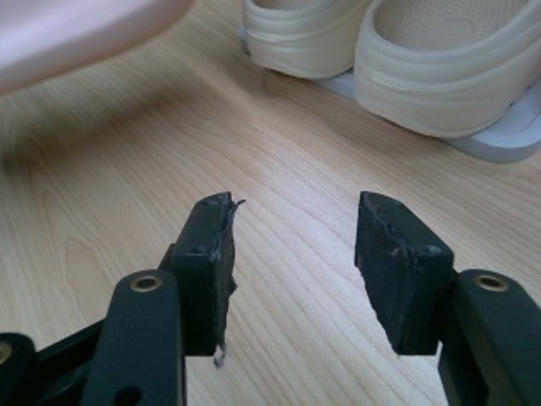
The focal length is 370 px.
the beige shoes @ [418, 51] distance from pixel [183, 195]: 6.3 in
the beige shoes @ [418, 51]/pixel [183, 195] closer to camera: the beige shoes @ [418, 51]
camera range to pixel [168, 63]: 13.1 in
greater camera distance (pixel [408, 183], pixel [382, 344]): pixel [408, 183]
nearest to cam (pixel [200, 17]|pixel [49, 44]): pixel [49, 44]
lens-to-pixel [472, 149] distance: 8.1 in
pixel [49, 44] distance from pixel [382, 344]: 8.8 in
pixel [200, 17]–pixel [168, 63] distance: 2.7 in
